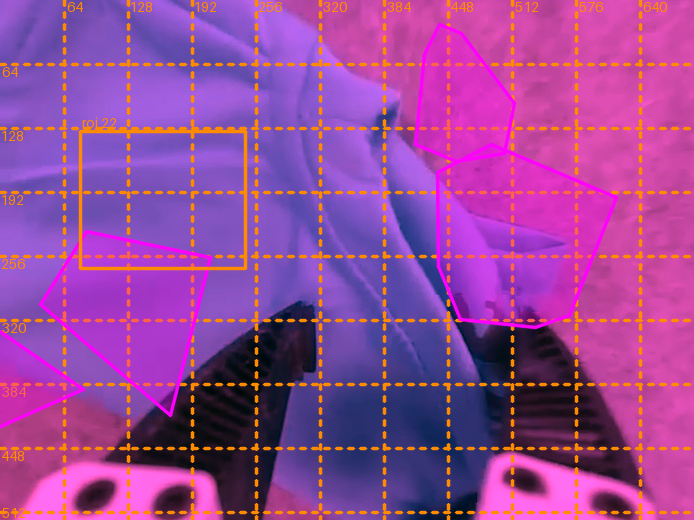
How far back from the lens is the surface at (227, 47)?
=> 10.6 cm
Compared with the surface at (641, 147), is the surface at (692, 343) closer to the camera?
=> No
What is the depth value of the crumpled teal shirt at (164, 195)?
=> 11.8 cm
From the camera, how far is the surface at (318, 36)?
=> 10.7 cm
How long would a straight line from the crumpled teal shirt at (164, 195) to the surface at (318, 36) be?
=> 5.1 cm
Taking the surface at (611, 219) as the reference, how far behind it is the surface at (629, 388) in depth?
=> 2.2 cm
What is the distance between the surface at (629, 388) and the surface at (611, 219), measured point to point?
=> 5.8 cm
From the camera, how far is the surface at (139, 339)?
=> 13.3 cm
